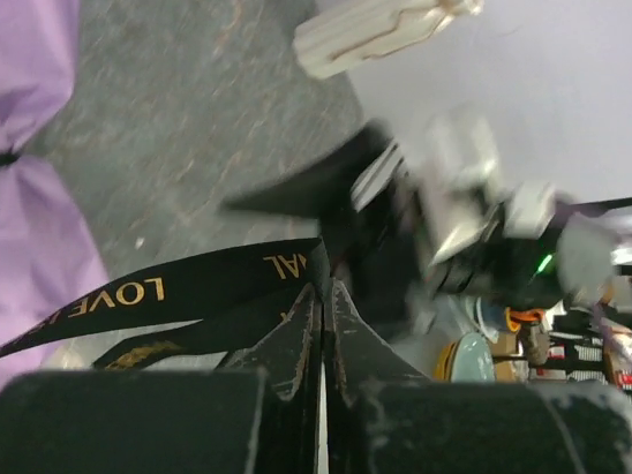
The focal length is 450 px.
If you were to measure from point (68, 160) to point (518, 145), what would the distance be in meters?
0.653

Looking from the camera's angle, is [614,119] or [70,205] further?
[614,119]

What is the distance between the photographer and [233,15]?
0.538 meters

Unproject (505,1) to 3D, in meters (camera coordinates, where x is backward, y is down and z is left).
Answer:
(-0.607, -0.326, -0.263)

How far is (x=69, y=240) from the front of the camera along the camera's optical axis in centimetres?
34.2

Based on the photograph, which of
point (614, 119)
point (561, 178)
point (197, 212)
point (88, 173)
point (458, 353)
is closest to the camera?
point (88, 173)

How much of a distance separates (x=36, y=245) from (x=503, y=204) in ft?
0.984

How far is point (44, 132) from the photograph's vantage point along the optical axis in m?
0.361

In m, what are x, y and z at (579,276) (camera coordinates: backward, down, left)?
(-0.257, 0.023, -0.154)

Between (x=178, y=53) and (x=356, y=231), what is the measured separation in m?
0.308

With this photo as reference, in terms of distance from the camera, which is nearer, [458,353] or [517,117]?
[517,117]

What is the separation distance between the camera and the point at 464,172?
8.61 inches

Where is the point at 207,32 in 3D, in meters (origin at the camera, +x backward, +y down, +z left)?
(-0.502, -0.228, 0.122)

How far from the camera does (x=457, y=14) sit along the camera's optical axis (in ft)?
1.684

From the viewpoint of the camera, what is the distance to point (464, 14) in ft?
1.691

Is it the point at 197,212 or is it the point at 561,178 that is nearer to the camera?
the point at 197,212

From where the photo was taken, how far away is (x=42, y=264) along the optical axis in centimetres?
32.0

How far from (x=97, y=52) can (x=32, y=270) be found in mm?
211

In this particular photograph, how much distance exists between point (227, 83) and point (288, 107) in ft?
0.342

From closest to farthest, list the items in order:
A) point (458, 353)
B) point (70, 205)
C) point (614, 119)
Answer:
point (70, 205) < point (614, 119) < point (458, 353)

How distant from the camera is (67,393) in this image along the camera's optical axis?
0.109ft

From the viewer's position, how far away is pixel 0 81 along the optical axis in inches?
12.08

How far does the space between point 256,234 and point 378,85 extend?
1.268ft
